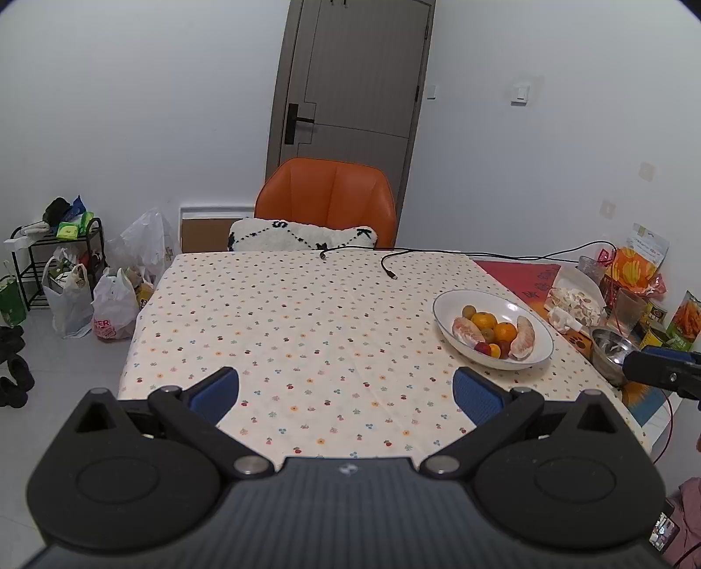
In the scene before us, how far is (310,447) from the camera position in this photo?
0.29 meters

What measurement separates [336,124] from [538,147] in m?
1.13

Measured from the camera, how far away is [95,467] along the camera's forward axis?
0.04m

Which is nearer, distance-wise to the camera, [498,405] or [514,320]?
[498,405]

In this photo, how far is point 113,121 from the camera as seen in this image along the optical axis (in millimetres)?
1254

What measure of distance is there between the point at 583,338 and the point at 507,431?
2.147 ft

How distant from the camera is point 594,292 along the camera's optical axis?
0.54 metres

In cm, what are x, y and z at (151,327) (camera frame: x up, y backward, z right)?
(-4.9, -39.6, -27.6)

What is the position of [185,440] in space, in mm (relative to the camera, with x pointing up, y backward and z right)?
(-36, -67, -40)

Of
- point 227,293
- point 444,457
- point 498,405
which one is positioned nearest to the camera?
point 444,457

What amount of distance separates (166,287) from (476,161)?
4.721 ft

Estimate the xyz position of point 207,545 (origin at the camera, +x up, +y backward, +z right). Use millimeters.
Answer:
(-39, -36, -22)

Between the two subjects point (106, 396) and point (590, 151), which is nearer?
point (106, 396)

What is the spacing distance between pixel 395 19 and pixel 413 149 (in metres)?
0.89

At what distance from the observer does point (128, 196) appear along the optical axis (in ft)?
4.91

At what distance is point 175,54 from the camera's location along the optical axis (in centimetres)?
121.0

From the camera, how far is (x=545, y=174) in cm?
103.7

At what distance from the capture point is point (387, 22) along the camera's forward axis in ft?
4.77

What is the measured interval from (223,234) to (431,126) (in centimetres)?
135.8

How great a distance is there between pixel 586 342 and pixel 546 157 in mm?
840

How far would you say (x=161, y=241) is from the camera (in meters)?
1.46

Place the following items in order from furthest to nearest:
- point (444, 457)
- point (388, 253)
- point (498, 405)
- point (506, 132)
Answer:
point (506, 132) → point (388, 253) → point (498, 405) → point (444, 457)

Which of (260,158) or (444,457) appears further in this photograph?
(260,158)
